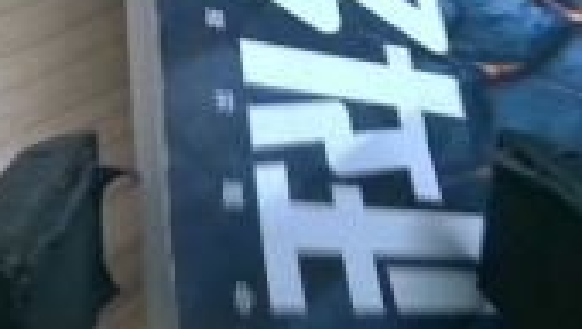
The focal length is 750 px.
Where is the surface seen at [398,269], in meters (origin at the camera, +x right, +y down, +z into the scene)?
(0.013, 0.013, 0.094)

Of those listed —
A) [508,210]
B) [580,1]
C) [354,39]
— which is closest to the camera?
[508,210]

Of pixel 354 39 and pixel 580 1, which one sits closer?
pixel 354 39

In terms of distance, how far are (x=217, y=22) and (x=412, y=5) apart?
5.1cm

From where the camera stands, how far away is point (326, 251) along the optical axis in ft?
0.309

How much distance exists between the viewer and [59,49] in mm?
154

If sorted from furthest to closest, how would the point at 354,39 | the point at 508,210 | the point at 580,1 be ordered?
the point at 580,1, the point at 354,39, the point at 508,210

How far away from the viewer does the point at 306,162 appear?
0.102 m

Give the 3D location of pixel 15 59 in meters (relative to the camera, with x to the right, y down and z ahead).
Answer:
(-0.057, -0.022, 0.148)

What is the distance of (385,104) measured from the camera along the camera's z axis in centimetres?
11.4

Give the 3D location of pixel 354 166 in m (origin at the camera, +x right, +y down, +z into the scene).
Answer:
(0.009, 0.000, 0.107)

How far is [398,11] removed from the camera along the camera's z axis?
0.126 m

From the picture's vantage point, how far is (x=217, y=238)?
78 mm

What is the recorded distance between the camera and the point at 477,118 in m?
0.116

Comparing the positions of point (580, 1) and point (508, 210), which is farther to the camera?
point (580, 1)

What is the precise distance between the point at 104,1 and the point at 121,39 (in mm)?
10

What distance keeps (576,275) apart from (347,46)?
0.171 feet

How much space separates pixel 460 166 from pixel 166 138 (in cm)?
4.3

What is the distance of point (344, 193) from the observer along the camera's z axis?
0.104 meters

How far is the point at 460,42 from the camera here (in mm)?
130

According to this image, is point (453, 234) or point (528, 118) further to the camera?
point (528, 118)
